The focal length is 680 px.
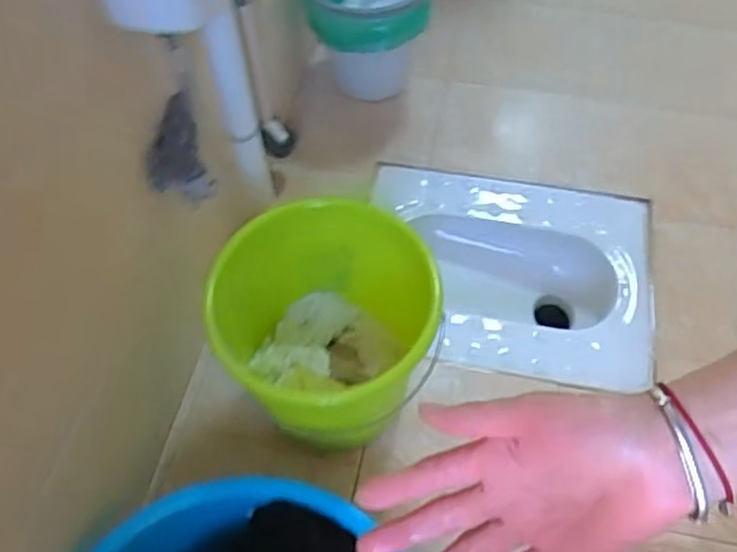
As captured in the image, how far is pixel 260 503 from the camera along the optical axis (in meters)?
0.885

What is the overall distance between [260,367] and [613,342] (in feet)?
2.047

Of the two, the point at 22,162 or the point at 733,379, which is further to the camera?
the point at 22,162

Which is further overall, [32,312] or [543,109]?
[543,109]

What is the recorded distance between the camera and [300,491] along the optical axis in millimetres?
874

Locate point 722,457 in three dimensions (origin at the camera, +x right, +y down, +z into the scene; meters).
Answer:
(0.162, 0.083, 0.309)

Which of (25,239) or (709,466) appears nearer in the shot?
(709,466)

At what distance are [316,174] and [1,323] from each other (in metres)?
0.727

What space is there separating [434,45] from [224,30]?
2.550 feet

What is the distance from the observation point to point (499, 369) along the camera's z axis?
117.2cm

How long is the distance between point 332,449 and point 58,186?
1.838ft

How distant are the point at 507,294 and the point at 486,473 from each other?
1.078 meters

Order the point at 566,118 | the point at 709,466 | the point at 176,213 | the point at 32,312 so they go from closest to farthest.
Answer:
1. the point at 709,466
2. the point at 32,312
3. the point at 176,213
4. the point at 566,118

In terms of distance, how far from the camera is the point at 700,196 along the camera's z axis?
4.555 ft

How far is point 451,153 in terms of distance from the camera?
165.5 cm

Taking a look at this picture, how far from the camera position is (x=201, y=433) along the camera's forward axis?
1.107m

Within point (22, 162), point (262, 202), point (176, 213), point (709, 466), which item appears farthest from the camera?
point (262, 202)

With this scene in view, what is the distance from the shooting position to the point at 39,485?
840mm

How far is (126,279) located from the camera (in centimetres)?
87.7

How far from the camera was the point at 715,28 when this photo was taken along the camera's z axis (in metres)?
1.658

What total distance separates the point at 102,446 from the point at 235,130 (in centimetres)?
49.5

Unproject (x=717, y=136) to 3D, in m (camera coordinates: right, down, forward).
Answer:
(0.754, -0.301, 1.458)

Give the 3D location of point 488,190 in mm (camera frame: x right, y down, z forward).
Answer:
(244, -174, 1378)
